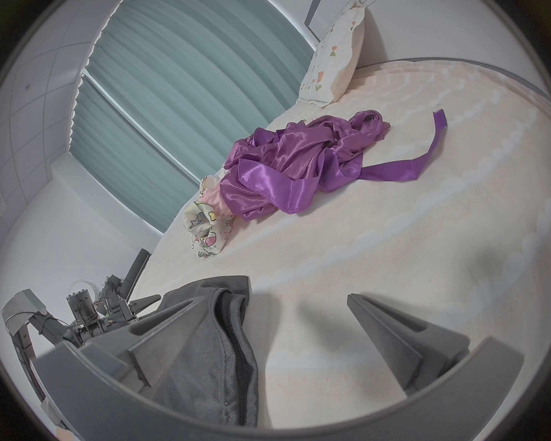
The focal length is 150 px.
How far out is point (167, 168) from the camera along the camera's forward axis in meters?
1.601

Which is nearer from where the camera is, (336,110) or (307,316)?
(307,316)

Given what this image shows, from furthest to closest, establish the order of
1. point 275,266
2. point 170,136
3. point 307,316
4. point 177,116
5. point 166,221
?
point 166,221, point 170,136, point 177,116, point 275,266, point 307,316

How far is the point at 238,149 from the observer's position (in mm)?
283

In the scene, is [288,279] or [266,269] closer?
[288,279]

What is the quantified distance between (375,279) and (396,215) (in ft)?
0.184

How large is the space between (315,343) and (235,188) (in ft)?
0.696

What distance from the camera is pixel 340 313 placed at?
0.093 metres

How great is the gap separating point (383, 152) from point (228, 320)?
0.244 meters

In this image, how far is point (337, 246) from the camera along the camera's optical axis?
5.11 inches

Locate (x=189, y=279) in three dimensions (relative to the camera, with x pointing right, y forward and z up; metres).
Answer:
(-0.189, 0.295, -0.129)

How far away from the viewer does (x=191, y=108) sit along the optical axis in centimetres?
116.9

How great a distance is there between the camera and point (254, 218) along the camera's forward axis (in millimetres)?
261

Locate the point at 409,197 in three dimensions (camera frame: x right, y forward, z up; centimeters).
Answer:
(11.5, 10.5, 2.0)

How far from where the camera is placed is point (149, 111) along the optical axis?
1.115m

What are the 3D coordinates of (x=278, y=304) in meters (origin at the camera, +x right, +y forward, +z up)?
(0.003, 0.130, -0.078)

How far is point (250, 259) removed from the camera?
0.200 meters

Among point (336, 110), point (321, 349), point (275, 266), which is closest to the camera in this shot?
point (321, 349)

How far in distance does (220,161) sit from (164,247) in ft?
3.619

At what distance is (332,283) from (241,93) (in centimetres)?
158.7

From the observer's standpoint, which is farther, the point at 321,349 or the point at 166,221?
the point at 166,221

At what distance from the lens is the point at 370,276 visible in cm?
9.5

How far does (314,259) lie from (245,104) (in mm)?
1544
